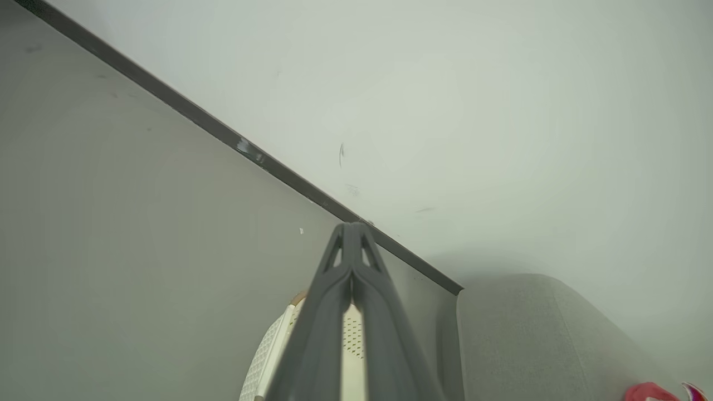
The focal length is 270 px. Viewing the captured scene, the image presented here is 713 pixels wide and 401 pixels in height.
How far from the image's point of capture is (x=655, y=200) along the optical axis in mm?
533

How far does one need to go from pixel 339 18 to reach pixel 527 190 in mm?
514

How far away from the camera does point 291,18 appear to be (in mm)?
457

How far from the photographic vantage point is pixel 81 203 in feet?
1.315

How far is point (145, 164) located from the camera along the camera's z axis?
19.60 inches

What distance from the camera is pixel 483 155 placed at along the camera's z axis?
553 mm

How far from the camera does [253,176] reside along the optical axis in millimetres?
641

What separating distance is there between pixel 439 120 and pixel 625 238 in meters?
0.541

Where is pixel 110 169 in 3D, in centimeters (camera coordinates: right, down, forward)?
(-42.6, -4.4, 45.4)

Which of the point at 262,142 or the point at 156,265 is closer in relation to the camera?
the point at 156,265

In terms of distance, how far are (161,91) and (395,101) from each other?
51.4cm

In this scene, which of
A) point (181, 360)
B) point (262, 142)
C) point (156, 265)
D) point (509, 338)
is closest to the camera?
point (181, 360)

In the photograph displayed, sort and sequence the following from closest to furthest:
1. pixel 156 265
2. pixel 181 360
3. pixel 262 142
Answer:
pixel 181 360 → pixel 156 265 → pixel 262 142

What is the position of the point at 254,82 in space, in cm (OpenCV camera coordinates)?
(-20.4, -22.7, 54.2)

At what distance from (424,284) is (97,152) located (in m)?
0.818

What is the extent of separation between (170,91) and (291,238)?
421 millimetres

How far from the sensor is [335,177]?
661 mm

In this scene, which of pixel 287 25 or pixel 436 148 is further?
pixel 436 148

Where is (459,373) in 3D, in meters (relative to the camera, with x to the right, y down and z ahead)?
(0.221, 0.381, 0.564)

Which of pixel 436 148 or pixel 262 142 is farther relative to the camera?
pixel 262 142

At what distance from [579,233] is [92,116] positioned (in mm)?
1061

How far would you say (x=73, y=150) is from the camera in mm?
431

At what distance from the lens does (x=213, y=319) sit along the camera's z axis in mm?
428
